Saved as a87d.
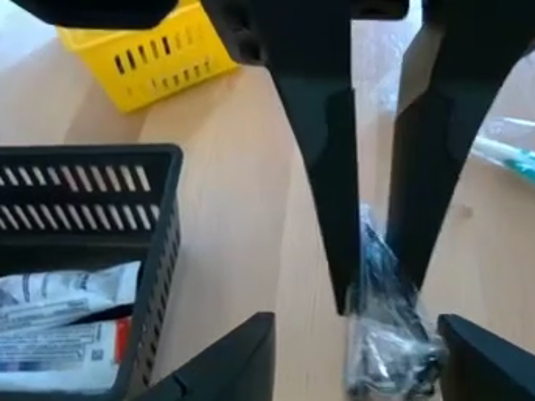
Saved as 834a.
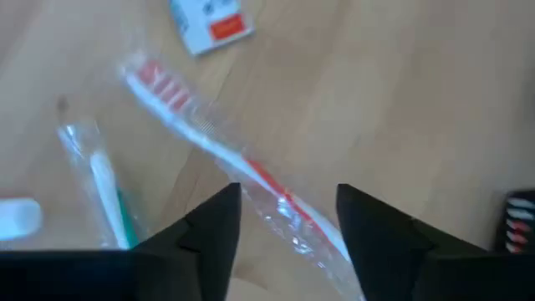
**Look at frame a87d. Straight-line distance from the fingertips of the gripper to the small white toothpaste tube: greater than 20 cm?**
No

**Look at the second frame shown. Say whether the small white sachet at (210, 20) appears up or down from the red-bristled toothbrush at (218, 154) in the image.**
up

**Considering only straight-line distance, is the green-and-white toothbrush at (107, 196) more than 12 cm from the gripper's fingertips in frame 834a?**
No

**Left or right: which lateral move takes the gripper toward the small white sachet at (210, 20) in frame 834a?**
left

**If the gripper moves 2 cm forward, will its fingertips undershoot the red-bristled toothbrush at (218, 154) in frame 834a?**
Yes

